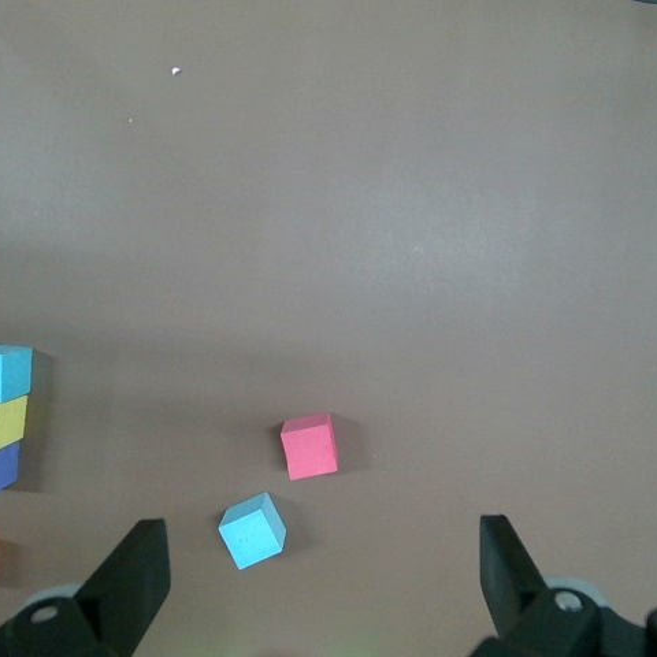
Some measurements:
<question>Estimate the light blue cube located at 252,527's real width, not how big it looks in the image. Give it in inches.</question>
<answer>About 2.9 inches.</answer>
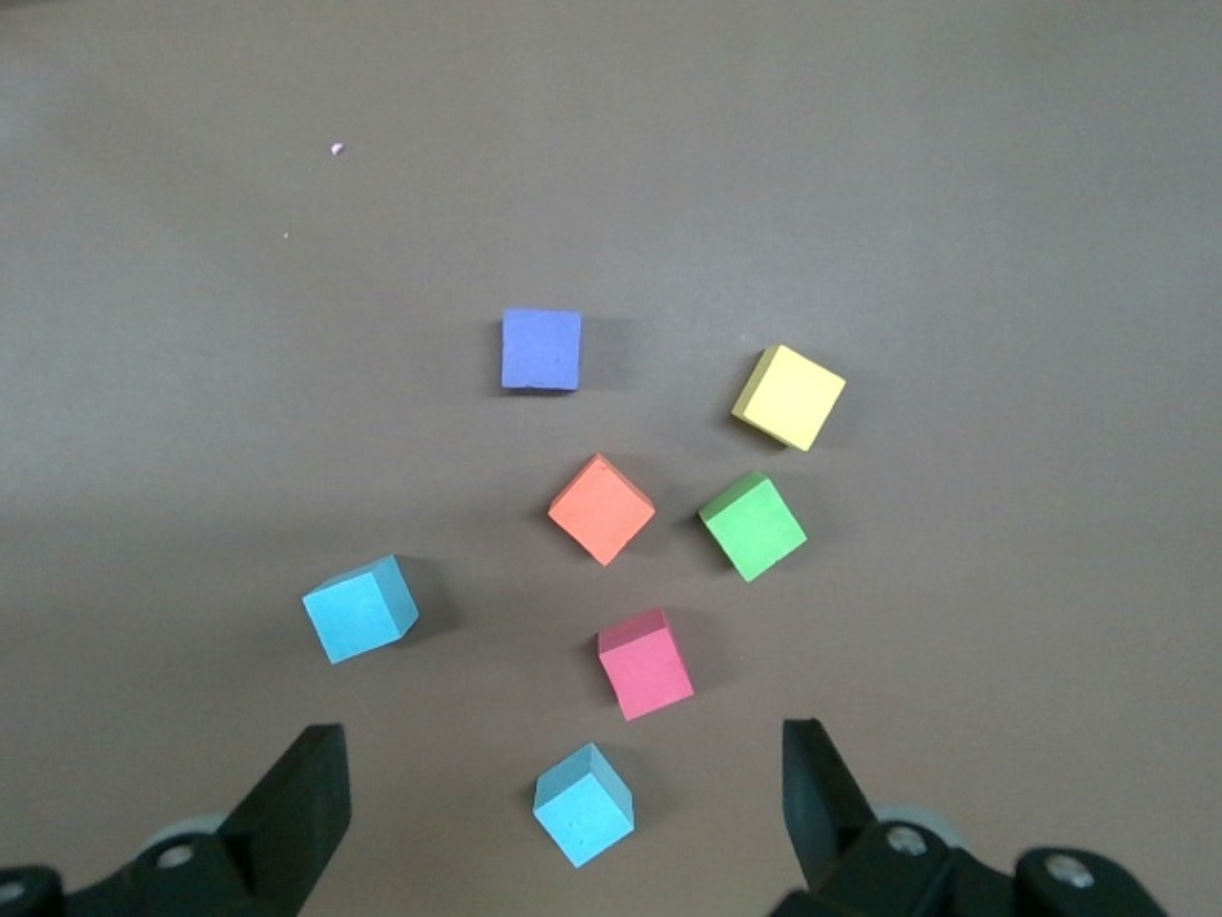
<question>Estimate the orange cube located at 600,507's real width, not how big it looks in the image. Give it in inches.</question>
<answer>About 2.4 inches.</answer>
